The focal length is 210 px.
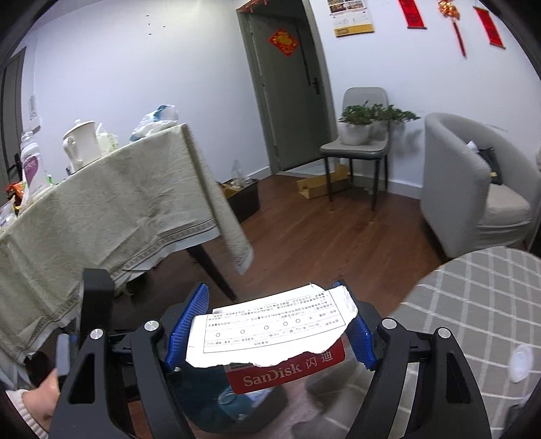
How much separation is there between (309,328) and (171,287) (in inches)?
44.83

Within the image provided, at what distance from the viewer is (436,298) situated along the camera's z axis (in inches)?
6.17

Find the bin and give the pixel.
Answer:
(236, 406)

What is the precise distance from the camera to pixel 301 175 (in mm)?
2151

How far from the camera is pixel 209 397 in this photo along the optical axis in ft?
1.551

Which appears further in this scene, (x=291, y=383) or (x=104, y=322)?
(x=291, y=383)

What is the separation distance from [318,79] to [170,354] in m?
2.859

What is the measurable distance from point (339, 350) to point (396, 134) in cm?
158.9

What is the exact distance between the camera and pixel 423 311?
15.1cm

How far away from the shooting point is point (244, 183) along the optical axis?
4.973ft

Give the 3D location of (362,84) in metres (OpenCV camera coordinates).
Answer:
(0.681, -1.055, 1.147)

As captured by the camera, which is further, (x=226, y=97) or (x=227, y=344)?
(x=226, y=97)

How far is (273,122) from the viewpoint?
82.99 inches

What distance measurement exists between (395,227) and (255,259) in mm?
850

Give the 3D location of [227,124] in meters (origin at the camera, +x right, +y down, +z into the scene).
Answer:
(-0.415, -0.997, 1.783)

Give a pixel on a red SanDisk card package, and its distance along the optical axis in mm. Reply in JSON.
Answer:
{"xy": [287, 365], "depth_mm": 96}

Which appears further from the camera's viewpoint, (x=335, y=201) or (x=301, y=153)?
(x=301, y=153)

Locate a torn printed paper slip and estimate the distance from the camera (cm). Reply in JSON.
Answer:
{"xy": [270, 325], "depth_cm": 8.3}

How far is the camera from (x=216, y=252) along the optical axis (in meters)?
1.236

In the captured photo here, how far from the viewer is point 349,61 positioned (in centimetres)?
109.2
